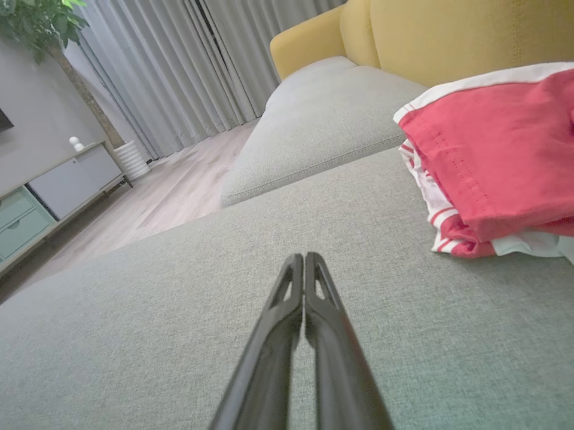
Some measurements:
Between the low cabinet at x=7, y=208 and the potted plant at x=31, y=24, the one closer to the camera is the low cabinet.
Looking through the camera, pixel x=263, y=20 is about 10 feet away.
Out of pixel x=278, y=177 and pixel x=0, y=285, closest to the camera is pixel x=278, y=177.
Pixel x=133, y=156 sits 10 feet from the camera.
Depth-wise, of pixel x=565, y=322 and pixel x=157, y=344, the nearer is pixel x=565, y=322.
